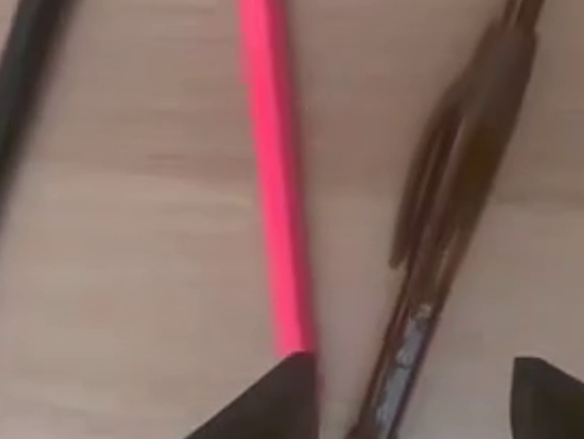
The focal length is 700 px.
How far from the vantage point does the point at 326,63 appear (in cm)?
12.6

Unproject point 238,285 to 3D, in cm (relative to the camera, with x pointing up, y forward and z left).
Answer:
(-1.4, 14.3, 1.1)

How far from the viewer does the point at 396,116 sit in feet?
0.416

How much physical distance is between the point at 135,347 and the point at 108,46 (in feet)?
0.206

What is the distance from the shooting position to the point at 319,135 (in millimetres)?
131

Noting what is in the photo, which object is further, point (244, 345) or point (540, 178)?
point (244, 345)

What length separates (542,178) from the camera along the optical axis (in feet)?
0.410

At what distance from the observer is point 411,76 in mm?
124

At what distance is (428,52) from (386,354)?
59 mm

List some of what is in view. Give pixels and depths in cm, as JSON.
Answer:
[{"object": "pink stick", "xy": [268, 114], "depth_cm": 12.8}, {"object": "brown pen", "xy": [428, 253], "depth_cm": 13.1}]

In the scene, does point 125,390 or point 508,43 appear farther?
point 125,390

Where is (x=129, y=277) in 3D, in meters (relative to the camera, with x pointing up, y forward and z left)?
(-0.012, 0.147, 0.033)

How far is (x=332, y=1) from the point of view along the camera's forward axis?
0.123 m

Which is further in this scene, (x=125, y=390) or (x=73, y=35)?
(x=125, y=390)

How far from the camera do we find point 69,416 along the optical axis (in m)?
0.162

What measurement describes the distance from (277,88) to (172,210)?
0.033 metres

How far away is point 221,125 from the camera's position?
0.133 meters
